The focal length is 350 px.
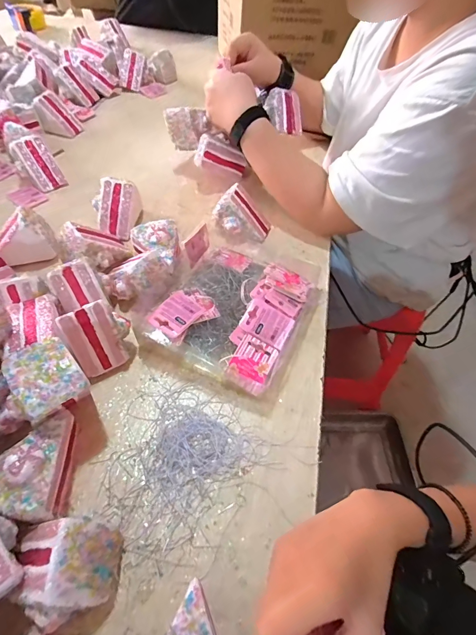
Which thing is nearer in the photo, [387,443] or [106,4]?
[387,443]

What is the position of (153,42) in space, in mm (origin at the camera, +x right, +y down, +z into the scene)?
(-276, -900, 1135)

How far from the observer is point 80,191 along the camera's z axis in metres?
0.614

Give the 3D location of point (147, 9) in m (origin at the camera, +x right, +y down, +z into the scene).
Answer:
(-0.293, -0.995, 1.119)

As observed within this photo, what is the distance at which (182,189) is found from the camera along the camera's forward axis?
2.026 ft

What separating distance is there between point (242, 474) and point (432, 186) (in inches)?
16.68

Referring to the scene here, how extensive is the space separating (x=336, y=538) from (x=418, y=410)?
1042 millimetres

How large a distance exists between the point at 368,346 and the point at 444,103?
826 mm

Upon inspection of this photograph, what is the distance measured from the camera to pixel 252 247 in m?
0.530

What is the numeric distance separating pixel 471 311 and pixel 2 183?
58.12 inches

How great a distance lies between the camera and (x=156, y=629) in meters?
0.268

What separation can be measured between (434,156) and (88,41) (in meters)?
0.854

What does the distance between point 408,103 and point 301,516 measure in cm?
46.0

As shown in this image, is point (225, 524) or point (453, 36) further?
point (453, 36)

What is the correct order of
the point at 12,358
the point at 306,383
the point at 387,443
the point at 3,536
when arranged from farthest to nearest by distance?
the point at 387,443 > the point at 306,383 > the point at 12,358 > the point at 3,536

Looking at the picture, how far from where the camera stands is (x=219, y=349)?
41.7cm

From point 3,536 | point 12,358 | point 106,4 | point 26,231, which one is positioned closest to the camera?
point 3,536

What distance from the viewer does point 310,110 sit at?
71.8cm

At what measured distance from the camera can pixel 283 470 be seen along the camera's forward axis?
1.131 feet

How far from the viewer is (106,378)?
0.391 m

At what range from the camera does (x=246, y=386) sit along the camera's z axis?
380 mm

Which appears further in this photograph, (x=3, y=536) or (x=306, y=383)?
(x=306, y=383)

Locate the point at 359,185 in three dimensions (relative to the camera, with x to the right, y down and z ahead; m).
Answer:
(0.164, -0.178, 0.467)
